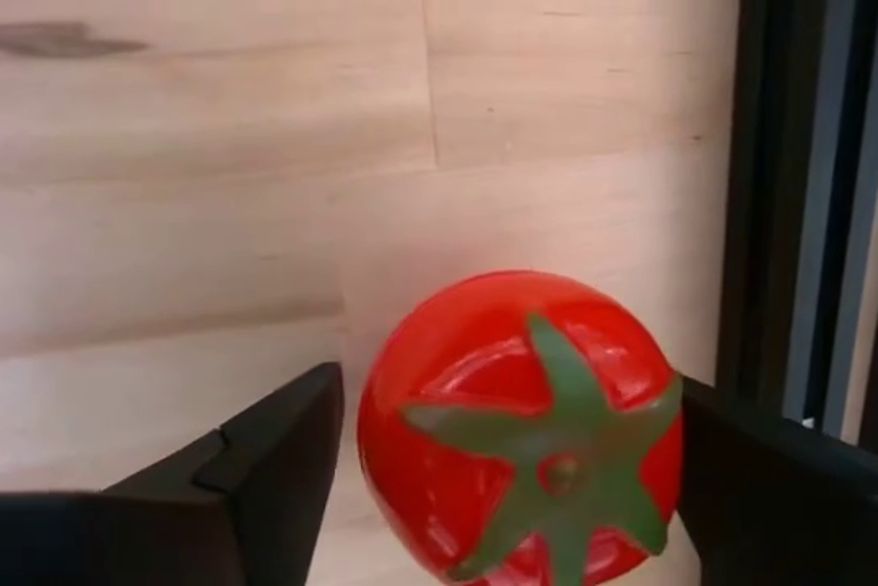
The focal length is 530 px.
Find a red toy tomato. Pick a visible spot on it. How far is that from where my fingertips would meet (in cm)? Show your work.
Where the fingertips would meet: at (485, 388), depth ≈ 10.9 cm
Red toy tomato: at (521, 407), depth ≈ 7.5 cm
Ahead = object depth - fingertip depth = 7.5 - 10.9 = -3.4 cm
Right of the fingertips ≈ 0.2 cm
Down from the fingertips ≈ -0.3 cm
Straight-line distance = sqrt(ahead^2 + right^2 + down^2) = sqrt((-3.4)^2 + 0.2^2 + (-0.3)^2) = 3.4 cm
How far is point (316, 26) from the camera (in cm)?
9.8
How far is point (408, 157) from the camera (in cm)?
10.8
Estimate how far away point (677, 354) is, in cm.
13.7
